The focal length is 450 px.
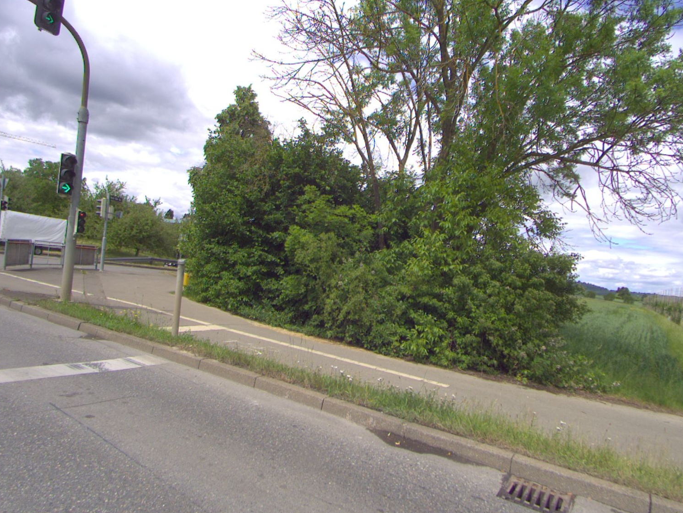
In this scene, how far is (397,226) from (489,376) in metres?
5.14

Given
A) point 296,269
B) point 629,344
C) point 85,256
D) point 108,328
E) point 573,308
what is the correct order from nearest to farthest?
point 108,328 → point 573,308 → point 296,269 → point 629,344 → point 85,256

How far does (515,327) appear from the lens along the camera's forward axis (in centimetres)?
1005

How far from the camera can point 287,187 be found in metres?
13.6

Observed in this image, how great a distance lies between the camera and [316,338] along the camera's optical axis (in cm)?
1112

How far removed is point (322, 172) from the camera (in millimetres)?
13747

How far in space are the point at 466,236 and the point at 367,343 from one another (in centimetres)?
372

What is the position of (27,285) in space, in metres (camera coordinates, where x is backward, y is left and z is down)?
(-12.76, 8.85, 0.79)

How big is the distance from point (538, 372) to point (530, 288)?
1960mm

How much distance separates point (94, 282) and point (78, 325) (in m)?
9.63

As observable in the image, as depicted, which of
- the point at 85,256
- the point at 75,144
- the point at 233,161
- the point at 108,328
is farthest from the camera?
the point at 85,256

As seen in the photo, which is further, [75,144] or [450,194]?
[450,194]

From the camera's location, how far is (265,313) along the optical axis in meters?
12.7

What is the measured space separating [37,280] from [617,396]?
16.4 m

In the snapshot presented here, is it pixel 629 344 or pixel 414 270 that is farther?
pixel 629 344

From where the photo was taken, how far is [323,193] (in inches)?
563

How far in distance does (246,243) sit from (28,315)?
22.4ft

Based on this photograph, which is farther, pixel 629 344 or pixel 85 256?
pixel 85 256

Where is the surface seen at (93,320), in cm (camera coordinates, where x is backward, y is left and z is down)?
(-773, 426, 106)

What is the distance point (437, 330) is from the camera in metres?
9.80

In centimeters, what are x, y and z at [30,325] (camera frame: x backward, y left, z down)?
(-755, 521, 112)

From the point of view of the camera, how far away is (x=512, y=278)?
10020 mm

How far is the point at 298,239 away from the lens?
11312mm
